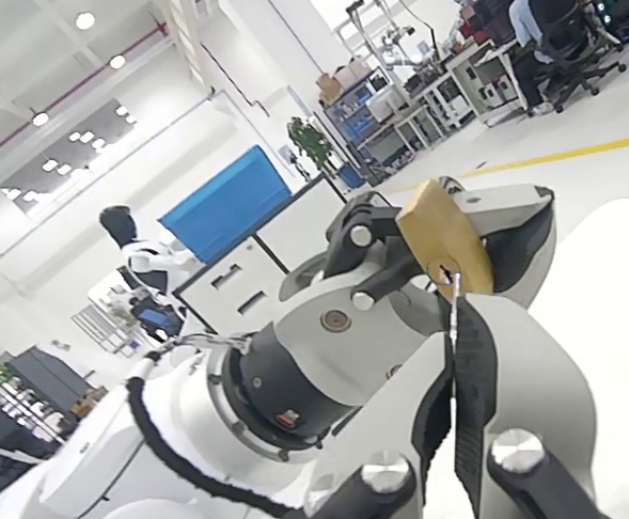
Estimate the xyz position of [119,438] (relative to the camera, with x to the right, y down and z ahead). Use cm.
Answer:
(-10.5, 9.5, 28.8)

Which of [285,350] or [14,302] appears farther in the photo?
[14,302]

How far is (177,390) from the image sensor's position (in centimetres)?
29.3

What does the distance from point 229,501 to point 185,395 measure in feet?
0.207

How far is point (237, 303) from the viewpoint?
2.221 meters

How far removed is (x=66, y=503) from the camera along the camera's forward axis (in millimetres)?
296

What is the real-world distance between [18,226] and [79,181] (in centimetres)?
95.2

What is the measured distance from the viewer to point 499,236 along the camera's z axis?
206 mm

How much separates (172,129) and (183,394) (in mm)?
7173

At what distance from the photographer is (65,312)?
698.0 cm

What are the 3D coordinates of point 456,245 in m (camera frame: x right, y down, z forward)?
(0.054, -0.007, 0.193)

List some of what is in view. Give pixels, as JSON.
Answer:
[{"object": "thin silver key", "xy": [453, 328]}]

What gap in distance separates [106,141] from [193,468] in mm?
7343

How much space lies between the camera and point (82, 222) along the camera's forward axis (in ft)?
23.035

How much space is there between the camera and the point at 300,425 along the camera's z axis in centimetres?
26.8

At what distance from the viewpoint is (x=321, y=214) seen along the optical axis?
7.197 ft
